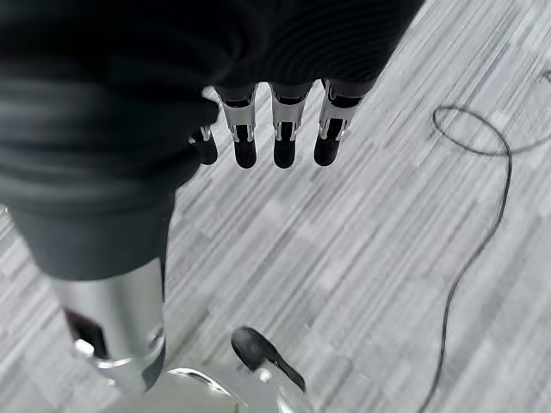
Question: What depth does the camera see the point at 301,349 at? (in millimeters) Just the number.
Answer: 603

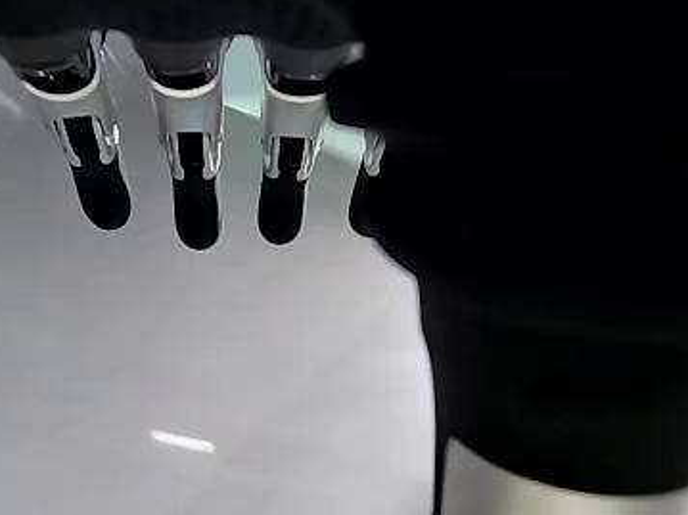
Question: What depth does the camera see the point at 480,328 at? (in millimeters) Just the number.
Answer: 78

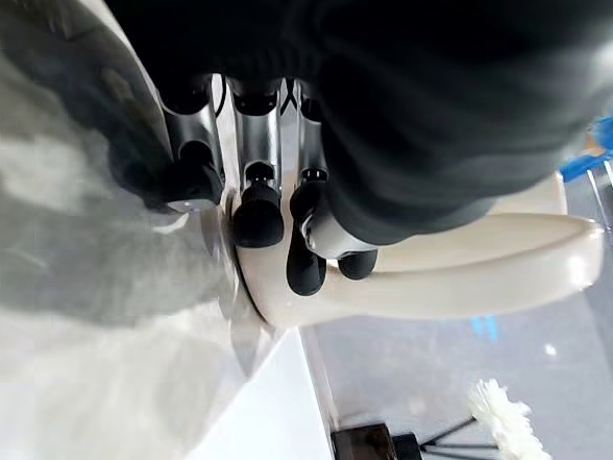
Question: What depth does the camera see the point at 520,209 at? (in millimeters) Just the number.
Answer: 162

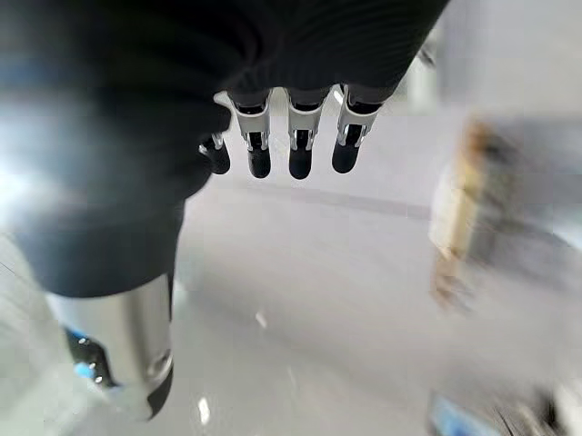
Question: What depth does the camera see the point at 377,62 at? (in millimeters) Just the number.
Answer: 82

